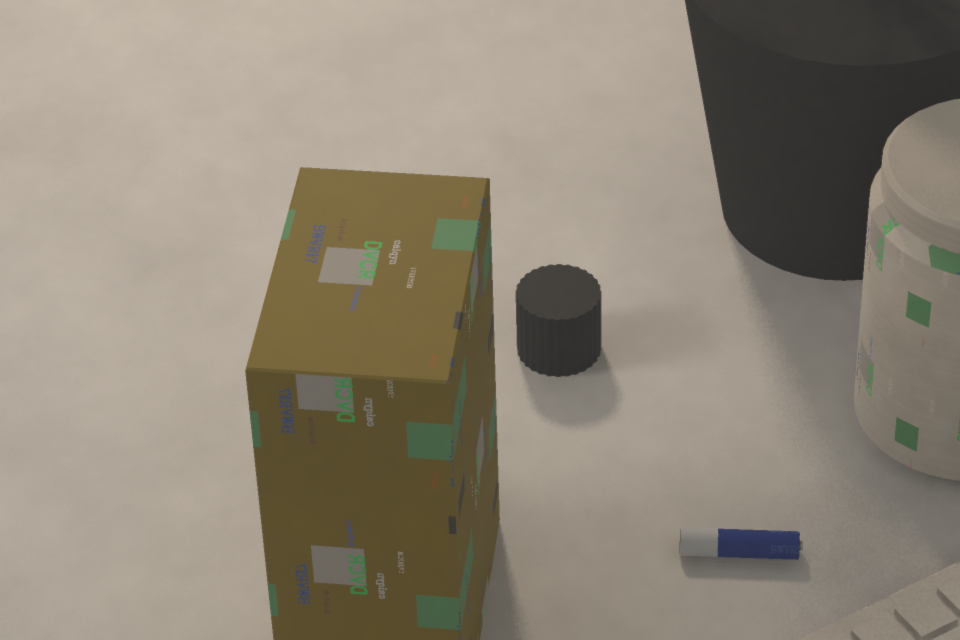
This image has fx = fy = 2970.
Seen from the camera, the box at pixel (378, 409) lies at a depth of 942 mm.
From the look of it, the battery at pixel (740, 543) is 1092 mm from the camera.
The cap at pixel (558, 320) has a depth from the camera of 1156 mm.
From the lens, the spot at pixel (505, 497) is about 1126 mm away.
The spot at pixel (800, 525) has a depth from the camera of 1111 mm.
In camera coordinates, the spot at pixel (879, 287) has a depth of 1089 mm.
Subtracting the depth of the spot at pixel (684, 559) from that of the spot at pixel (44, 65) gives 240 mm.
